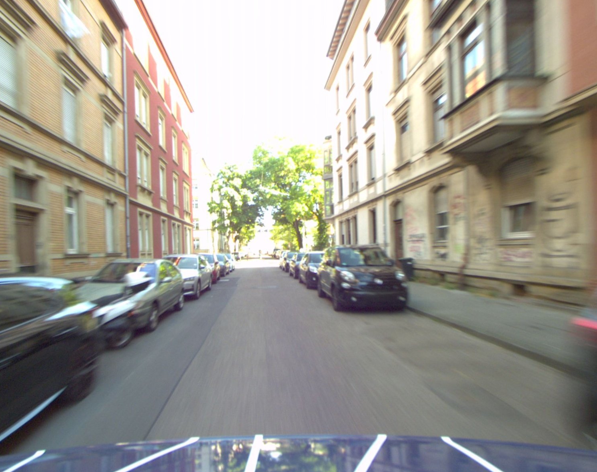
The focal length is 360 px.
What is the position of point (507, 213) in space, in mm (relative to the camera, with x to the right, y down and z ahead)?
(5123, -539, 9787)

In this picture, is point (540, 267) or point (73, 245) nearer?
point (540, 267)

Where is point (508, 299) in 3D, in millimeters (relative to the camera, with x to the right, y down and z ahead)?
(5024, 1549, 9417)

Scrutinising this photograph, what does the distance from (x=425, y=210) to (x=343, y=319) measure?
6981mm

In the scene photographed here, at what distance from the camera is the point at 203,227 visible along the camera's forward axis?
56828mm

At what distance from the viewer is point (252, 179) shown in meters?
59.6

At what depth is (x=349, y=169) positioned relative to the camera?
25.0 m

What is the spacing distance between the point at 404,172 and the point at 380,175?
3063 millimetres

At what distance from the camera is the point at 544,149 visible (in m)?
8.16

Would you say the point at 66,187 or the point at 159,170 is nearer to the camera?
the point at 66,187

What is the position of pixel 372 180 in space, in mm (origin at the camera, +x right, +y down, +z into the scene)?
(3908, -3004, 20768)

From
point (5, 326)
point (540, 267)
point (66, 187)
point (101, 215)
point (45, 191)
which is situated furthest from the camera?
point (101, 215)

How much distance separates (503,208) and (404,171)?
6540 millimetres

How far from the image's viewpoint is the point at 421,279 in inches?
558

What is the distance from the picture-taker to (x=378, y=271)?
916cm

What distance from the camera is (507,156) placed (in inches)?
368

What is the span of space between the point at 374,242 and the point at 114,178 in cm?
1353

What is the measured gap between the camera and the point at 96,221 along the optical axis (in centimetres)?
1263

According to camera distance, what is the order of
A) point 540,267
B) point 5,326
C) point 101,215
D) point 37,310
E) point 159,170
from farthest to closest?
point 159,170 > point 101,215 > point 540,267 > point 37,310 > point 5,326

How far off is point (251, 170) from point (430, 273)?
152ft

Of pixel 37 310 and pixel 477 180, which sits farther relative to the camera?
pixel 477 180

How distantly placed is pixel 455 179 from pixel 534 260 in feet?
13.5

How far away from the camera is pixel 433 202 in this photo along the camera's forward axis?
1352 cm
